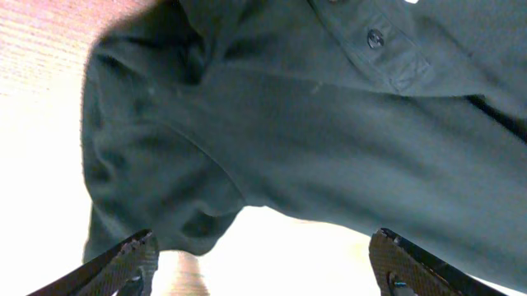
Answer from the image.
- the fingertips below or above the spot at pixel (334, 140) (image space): below
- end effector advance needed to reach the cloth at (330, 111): 131 millimetres
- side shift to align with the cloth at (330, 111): 52 millimetres to the right
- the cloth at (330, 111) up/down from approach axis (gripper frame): 6 millimetres up
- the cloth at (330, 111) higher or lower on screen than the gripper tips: higher
